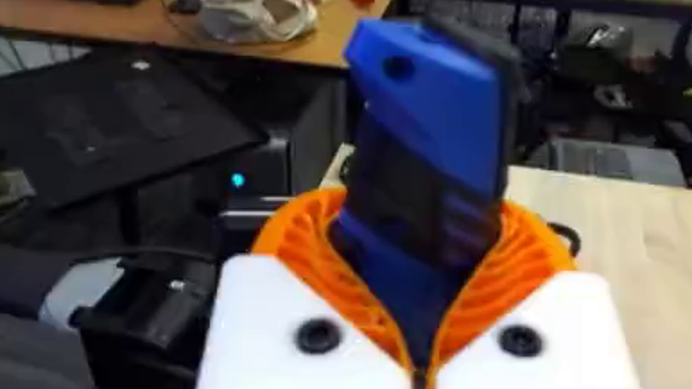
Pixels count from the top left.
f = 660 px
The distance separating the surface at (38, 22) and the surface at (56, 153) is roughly 29.9 in.
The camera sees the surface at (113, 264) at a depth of 17.1 in.
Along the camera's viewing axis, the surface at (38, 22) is 58.1 in out.
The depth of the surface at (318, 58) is 51.0 in.
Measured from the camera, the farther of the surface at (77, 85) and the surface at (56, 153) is the surface at (77, 85).
